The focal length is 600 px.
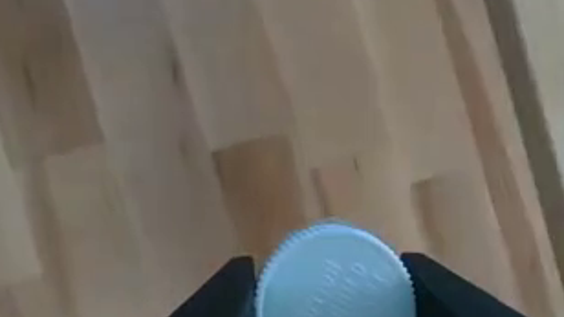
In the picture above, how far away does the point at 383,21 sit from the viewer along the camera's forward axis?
0.305 m

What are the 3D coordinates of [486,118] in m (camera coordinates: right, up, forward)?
(0.107, 0.021, 0.313)

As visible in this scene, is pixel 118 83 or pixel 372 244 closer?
pixel 372 244

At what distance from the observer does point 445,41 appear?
31.1 centimetres

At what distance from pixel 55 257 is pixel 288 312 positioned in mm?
203

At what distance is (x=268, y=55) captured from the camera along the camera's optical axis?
291 millimetres

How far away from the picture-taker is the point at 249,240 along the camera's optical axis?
0.284m

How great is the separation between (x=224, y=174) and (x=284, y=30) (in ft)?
0.253

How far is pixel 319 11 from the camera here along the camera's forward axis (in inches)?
11.72

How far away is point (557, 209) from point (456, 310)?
270 millimetres

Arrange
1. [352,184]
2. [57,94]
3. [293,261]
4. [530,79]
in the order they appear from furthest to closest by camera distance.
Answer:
[530,79] > [352,184] > [57,94] > [293,261]

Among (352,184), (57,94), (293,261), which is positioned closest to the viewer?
(293,261)

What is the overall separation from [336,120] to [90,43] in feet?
0.401

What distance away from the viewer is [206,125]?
0.283 metres

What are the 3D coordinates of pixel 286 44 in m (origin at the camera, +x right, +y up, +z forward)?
(0.002, 0.056, 0.293)

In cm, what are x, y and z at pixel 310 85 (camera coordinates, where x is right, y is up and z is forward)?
(1.4, 3.6, 29.5)

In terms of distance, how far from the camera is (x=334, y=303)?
0.092 m

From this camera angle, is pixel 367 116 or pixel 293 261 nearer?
pixel 293 261

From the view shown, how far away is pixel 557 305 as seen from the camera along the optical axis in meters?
0.317

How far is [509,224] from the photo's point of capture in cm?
31.3

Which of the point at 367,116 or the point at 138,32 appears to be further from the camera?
the point at 367,116

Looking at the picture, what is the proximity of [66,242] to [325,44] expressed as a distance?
0.155 meters

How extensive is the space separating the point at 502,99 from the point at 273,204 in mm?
135
